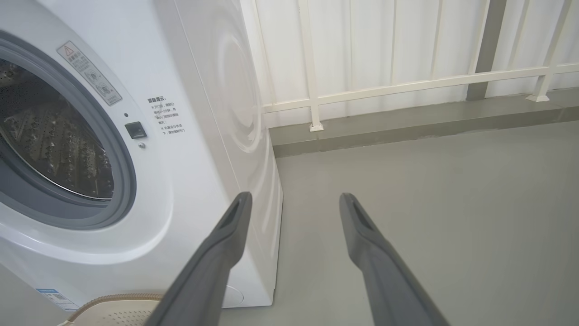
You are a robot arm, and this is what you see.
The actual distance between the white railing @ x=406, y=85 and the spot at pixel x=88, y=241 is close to 1.316 meters.
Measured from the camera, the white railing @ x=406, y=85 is 1.081 meters away.
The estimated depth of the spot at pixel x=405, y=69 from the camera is 1.070 meters.
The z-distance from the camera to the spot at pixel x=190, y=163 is 0.304 meters.
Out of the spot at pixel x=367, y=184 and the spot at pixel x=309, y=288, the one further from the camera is the spot at pixel x=367, y=184.
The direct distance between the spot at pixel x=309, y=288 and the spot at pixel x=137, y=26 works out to 0.584 meters.
